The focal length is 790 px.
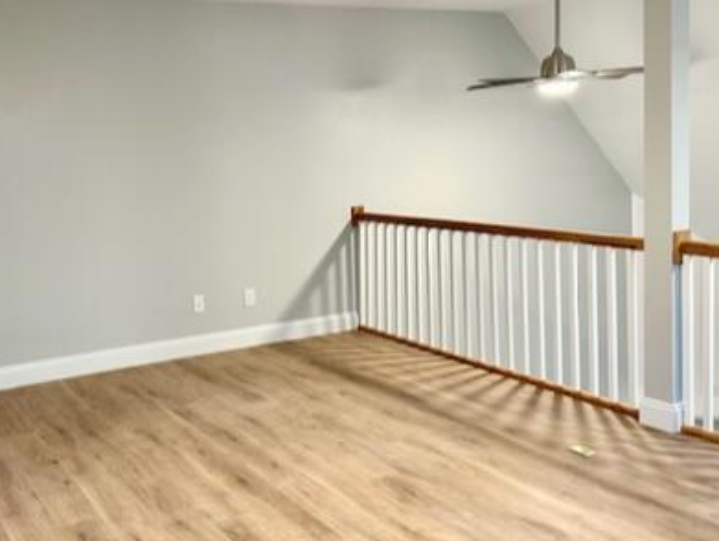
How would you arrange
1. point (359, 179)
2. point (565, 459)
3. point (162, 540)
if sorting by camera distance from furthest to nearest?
1. point (359, 179)
2. point (565, 459)
3. point (162, 540)

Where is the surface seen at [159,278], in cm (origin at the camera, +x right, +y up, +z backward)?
(-133, -6, -514)

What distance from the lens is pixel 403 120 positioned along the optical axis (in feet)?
20.3

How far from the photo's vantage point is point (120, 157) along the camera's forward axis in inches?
194

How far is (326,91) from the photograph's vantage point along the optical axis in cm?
577

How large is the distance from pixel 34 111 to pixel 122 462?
2.29 m

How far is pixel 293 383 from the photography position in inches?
186

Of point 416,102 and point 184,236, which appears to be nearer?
point 184,236

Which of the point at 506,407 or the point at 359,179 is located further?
the point at 359,179

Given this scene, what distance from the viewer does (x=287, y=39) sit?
18.2 feet

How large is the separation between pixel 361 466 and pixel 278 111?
289 centimetres

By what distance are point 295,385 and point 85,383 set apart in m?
1.29

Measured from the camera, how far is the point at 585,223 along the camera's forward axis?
7.43m

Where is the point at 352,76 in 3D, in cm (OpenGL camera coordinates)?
(-6, 145, -589)

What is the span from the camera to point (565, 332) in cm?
711

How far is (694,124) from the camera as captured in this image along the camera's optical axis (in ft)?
19.9

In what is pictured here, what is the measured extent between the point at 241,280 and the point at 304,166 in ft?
3.12

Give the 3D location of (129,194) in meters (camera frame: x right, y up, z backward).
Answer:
(-1.48, 0.49, -4.98)

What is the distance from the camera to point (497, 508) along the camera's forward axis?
3129 mm

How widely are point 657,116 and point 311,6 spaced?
2.71 metres

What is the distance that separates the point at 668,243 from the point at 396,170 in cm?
265

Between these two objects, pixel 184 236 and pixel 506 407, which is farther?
pixel 184 236

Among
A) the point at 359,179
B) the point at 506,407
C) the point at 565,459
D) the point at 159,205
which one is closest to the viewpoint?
the point at 565,459
